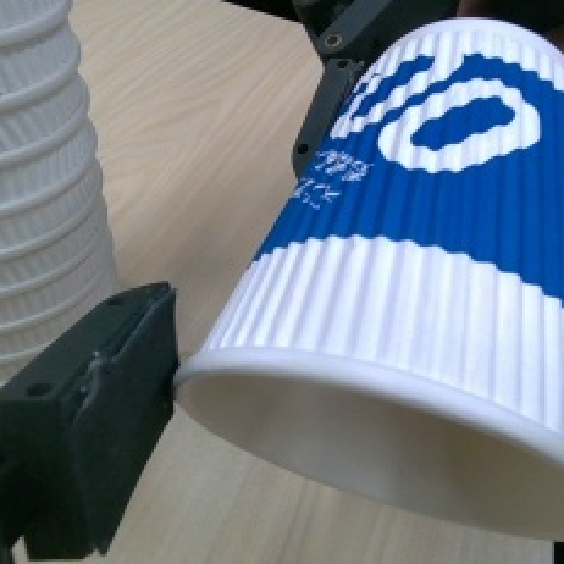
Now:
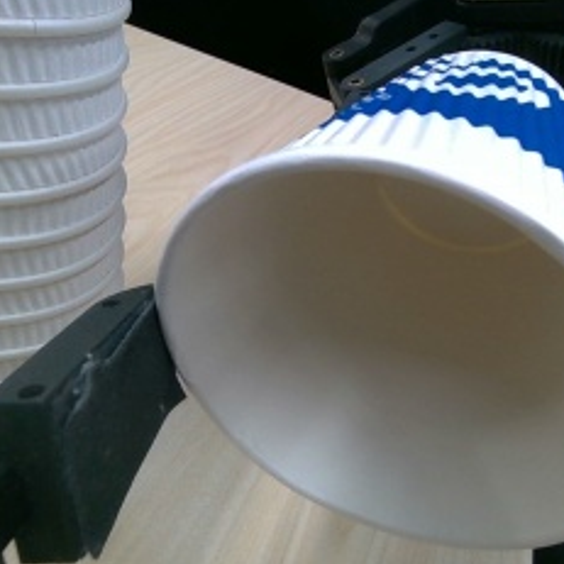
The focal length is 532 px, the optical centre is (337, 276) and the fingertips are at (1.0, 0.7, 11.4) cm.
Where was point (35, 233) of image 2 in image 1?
[1, 202]
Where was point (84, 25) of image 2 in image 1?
out of view
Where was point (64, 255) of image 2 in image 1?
[38, 222]
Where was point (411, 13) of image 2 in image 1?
out of view
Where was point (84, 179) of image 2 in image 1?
[44, 140]
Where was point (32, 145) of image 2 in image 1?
out of view
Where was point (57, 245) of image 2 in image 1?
[28, 213]
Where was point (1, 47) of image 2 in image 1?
out of view
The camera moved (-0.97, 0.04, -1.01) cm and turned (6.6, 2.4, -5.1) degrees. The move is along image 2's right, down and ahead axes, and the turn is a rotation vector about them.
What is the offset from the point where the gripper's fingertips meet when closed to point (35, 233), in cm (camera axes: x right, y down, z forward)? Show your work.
Match in image 1: (1, 202)
Lens distortion: small
Corrected for the turn = (1, 202) rotated by (-6.6, -2.4, 5.1) degrees = (-21, 232)
Disparity in x = -21 - 35 = -56 px
Pixels from centre = -21 - 337 = -358 px
Depth = (focal length * move right - pixels from centre * move ahead) / disparity = (532 * (-0.97) - (-358) * (-1.01)) / (-56) = (-516.04 - 361.58) / (-56) = -877.62 / (-56) = 15.7 cm
Right of the camera = (x - centre x) * depth / focal length = (35 - 337) * 15.7 / 532 = -8.9 cm
Down from the camera = (y - centre y) * depth / focal length = (233 - 276) * 15.7 / 532 = -1.3 cm
Offset = (right, down, depth) - fingertips = (-8.9, -1.3, 15.7) - (1.0, 0.7, 11.4) = (-9.9, -2.0, 4.3) cm
Between the fingers? no
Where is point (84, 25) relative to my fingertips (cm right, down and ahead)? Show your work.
Match in image 1: out of view, so can't triangulate
Depth by eye ~ 13.0 cm
Right of the camera = (x - centre x) * depth / focal length = (84 - 337) * 13.0 / 532 = -6.2 cm
Down from the camera = (y - centre y) * depth / focal length = (25 - 276) * 13.0 / 532 = -6.1 cm
Offset = (right, down, depth) - fingertips = (-6.2, -6.1, 13.0) - (1.0, 0.7, 11.4) = (-7.2, -6.8, 1.6) cm
Between the fingers? no
